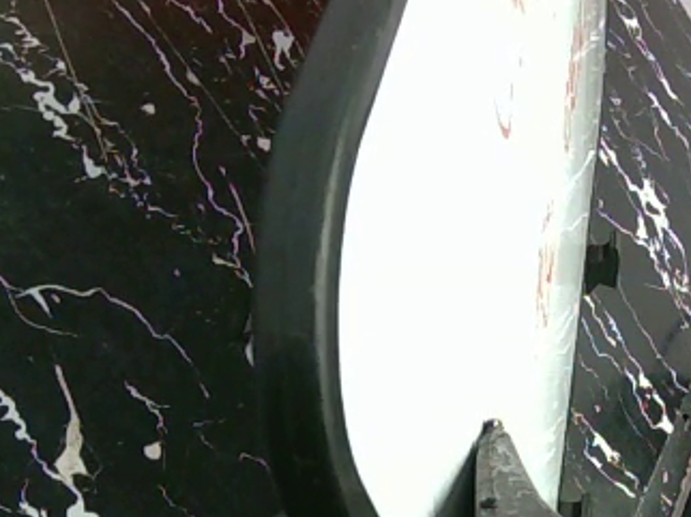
Pixel (419,84) and pixel (155,451): which is further from the camera?
Answer:
Of the two, pixel (419,84) and pixel (155,451), the farther is pixel (155,451).
How far away from the viewer does pixel (245,140) sit? No need to be exact.
Answer:
Relative to the camera, pixel (245,140) sits at a depth of 0.34 meters.
I'm checking: pixel (59,179) further than 0.2 meters from the camera? Reply YES or NO.
Answer:
YES
